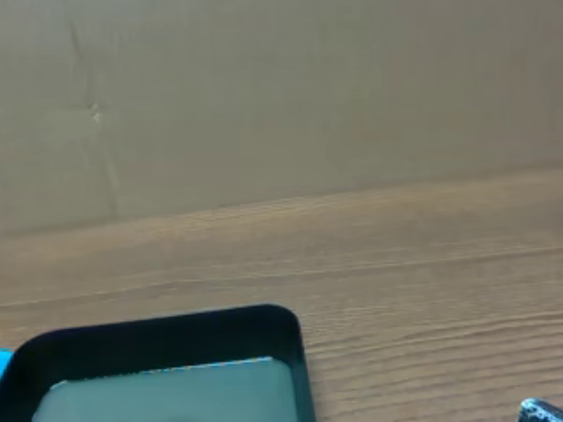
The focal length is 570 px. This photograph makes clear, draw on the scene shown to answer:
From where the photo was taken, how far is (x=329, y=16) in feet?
1.873

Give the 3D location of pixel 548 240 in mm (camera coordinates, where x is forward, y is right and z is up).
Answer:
(500, 224, -25)

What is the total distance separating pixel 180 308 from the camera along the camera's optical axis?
18.17 inches

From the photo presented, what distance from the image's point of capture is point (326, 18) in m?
0.571

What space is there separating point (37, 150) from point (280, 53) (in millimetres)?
282

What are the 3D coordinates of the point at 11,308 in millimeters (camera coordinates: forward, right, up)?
(488, -241, -87)

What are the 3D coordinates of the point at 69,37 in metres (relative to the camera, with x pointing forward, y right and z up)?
(0.562, -0.214, 0.175)

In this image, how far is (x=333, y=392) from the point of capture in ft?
1.175

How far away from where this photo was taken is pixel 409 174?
2.111ft

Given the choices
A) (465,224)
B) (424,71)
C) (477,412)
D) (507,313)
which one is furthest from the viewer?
(424,71)

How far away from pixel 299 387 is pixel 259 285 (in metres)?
0.152

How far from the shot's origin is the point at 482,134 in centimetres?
63.0

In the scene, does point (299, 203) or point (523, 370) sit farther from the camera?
point (299, 203)

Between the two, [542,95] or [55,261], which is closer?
[55,261]

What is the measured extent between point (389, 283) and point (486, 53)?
28.1cm

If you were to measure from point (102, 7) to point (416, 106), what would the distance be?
0.335 meters

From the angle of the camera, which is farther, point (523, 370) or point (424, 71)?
point (424, 71)

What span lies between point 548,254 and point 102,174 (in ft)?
1.453

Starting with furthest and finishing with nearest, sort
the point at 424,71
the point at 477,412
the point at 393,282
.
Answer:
1. the point at 424,71
2. the point at 393,282
3. the point at 477,412

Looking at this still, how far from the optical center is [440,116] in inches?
24.36

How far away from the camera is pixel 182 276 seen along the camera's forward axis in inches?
19.92

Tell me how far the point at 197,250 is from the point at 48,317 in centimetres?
15.1

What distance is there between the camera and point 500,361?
14.64 inches
